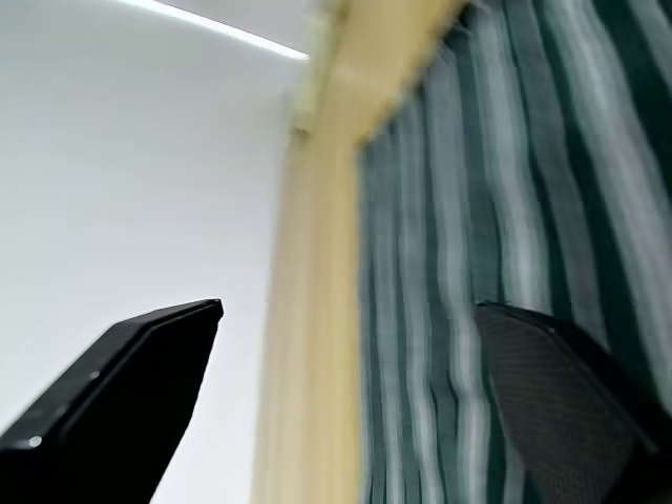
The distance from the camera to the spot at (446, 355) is 0.17m.
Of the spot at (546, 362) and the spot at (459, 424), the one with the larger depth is the spot at (459, 424).
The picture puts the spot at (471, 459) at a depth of 0.14m.
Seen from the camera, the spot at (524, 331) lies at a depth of 0.07m.
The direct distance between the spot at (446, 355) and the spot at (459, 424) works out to 0.03m.
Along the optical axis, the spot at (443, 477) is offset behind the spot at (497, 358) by 0.07m.
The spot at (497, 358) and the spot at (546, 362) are 0.02m apart.
